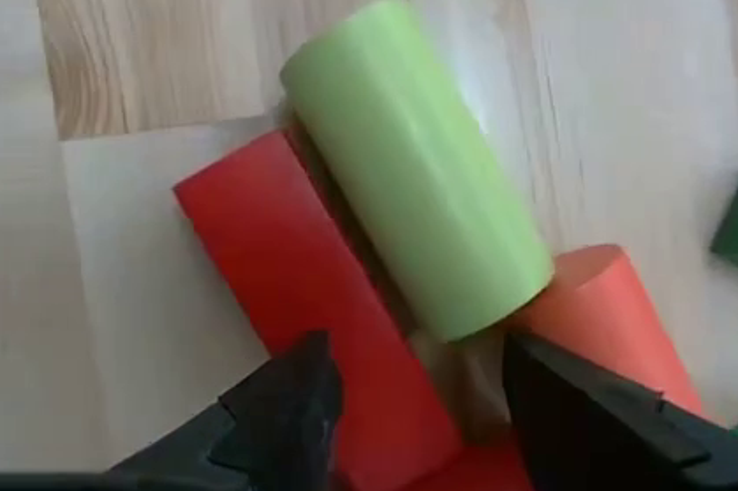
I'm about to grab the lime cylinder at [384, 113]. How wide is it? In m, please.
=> Something like 0.028m.
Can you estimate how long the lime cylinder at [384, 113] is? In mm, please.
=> Roughly 59mm at its longest.
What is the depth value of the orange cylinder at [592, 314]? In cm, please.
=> It's about 10.4cm away.
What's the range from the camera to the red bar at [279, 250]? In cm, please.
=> It's roughly 10.9cm from the lens.
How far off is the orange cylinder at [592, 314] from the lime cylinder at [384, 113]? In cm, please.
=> I get 5.2cm.
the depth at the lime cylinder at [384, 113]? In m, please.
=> It's 0.100m away.
